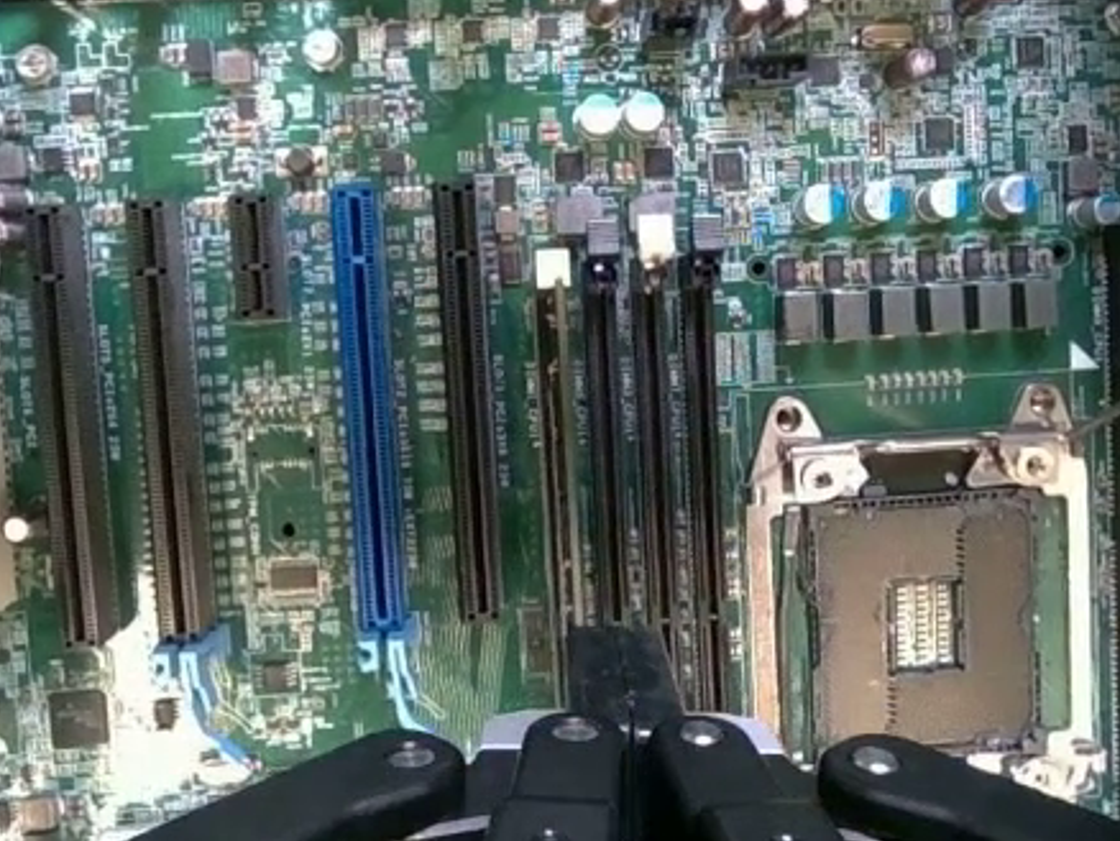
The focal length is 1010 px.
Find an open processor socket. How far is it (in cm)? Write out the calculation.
Position in the image: (909, 599)
Opposite edges: (750, 609), (1090, 590)
Apparent span = sqrt((1090 - 750)^2 + (609 - 590)^2) = 341 px
Actual span ≈ 7.7 cm
Depth = focal length * actual span / apparent span = 1010 * 7.7 / 341 = 22.8 cm
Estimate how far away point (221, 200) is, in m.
0.21
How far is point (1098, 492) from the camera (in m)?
0.22
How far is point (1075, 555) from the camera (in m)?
0.22
